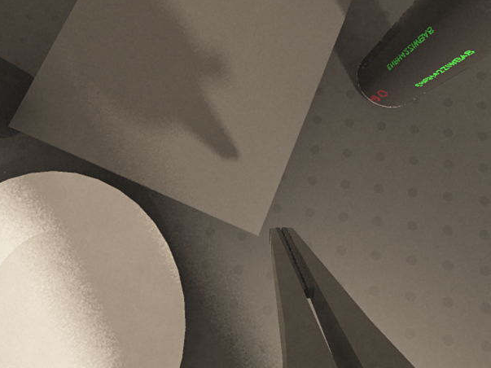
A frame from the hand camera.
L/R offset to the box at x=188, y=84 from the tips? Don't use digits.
two inches to the left

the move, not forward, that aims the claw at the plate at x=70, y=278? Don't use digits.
six inches to the left, three inches down

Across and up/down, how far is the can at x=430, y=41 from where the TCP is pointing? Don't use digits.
three inches to the right, four inches up

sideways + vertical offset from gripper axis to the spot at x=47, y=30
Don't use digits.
eight inches to the left, five inches up

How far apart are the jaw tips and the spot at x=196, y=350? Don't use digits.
five inches

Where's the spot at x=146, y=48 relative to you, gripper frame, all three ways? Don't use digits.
four inches to the left, four inches up, four inches forward

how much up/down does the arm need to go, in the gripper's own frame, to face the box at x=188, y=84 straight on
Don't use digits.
three inches up

